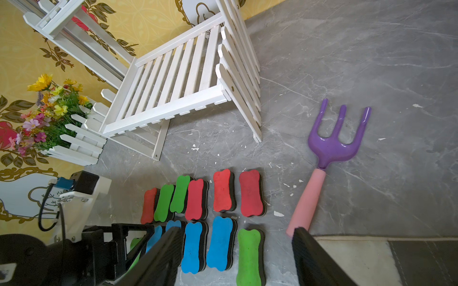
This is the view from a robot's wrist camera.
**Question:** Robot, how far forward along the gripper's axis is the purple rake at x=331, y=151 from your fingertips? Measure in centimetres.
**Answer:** 15.8cm

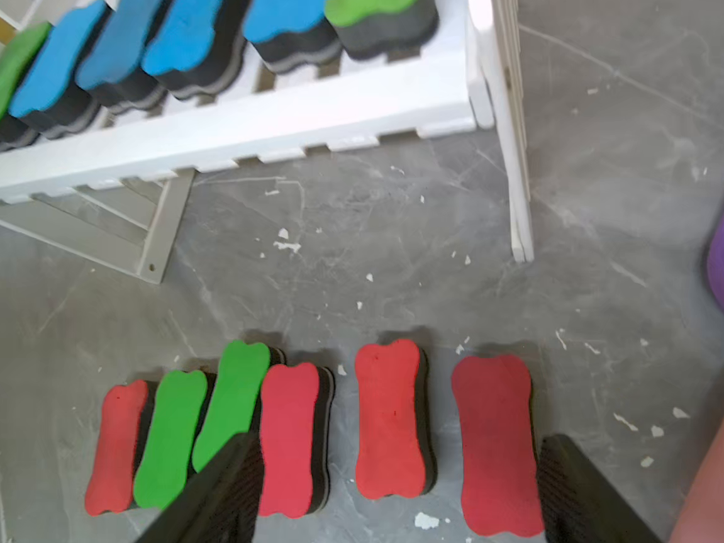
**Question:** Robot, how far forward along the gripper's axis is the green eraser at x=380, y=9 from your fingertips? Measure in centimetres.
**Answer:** 10.1cm

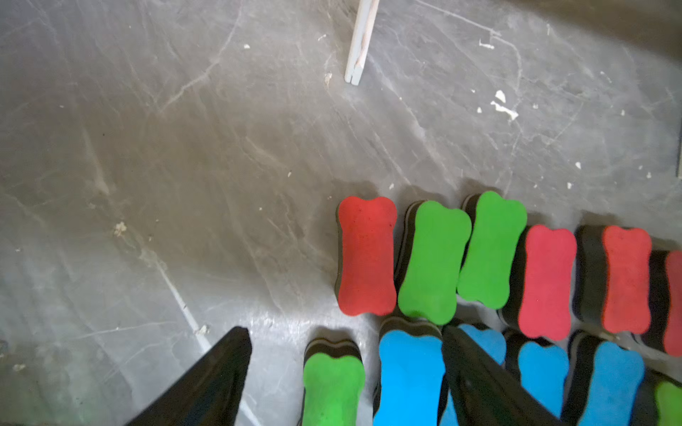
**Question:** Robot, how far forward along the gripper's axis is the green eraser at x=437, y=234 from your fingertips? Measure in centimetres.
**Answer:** 7.1cm

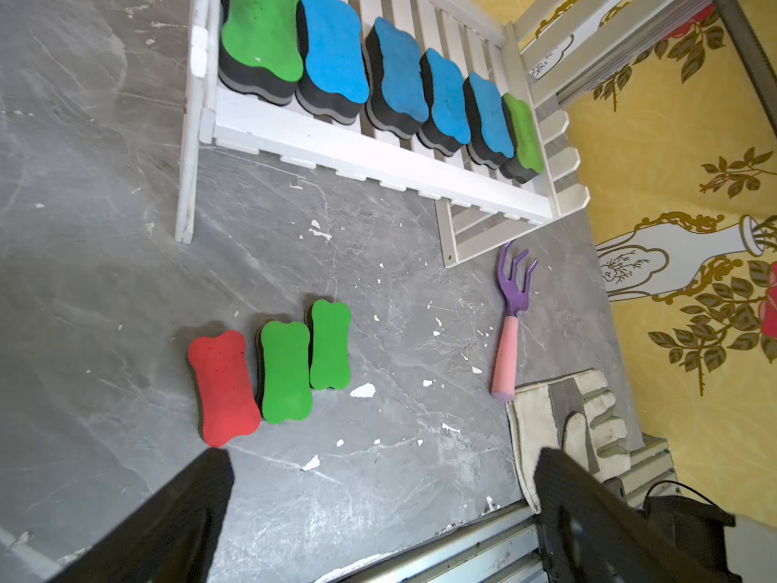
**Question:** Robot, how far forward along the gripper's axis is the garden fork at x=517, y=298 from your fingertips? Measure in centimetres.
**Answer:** 33.5cm

